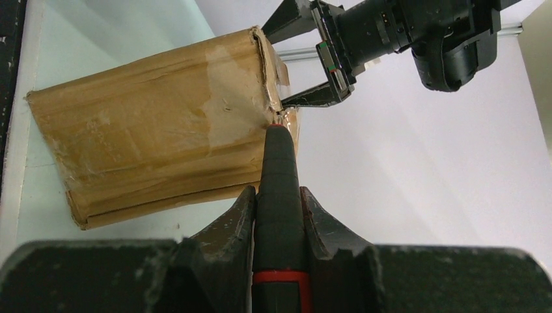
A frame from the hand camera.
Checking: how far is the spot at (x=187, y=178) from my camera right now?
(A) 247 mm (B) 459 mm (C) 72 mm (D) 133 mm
A
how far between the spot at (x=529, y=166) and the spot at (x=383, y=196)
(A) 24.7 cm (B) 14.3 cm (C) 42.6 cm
C
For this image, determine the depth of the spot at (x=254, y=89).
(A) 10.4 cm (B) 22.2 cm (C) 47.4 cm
B
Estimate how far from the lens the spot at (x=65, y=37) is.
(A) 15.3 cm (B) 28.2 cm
B
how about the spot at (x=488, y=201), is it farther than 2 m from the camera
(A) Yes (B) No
B
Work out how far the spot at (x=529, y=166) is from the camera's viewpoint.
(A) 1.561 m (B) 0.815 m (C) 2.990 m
B
